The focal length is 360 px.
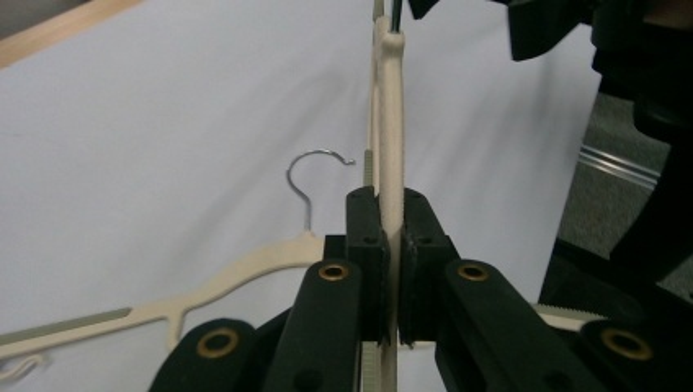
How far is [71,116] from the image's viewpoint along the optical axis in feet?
0.976

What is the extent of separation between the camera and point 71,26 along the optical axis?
414 mm

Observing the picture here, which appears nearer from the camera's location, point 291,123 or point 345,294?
point 345,294

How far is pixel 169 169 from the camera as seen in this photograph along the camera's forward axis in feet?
0.879

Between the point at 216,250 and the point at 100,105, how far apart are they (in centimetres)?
19.1

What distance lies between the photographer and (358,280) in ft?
0.223

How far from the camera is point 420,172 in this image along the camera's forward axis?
27.2 cm

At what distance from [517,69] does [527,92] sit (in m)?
0.036

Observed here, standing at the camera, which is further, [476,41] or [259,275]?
[476,41]

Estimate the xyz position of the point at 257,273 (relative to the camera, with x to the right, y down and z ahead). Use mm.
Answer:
(-55, 48, 218)

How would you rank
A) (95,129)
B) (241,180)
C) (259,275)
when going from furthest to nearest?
(95,129) > (241,180) > (259,275)

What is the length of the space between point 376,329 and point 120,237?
8.58 inches

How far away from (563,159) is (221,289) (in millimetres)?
272

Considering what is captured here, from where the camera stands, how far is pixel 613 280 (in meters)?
0.345

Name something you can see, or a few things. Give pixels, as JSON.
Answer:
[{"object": "hanger", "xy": [391, 123]}]

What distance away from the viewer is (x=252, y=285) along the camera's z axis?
0.216 metres

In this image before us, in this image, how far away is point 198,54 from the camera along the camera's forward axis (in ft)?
1.168

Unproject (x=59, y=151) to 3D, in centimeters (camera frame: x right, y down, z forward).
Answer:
(-22.4, -3.5, 27.4)
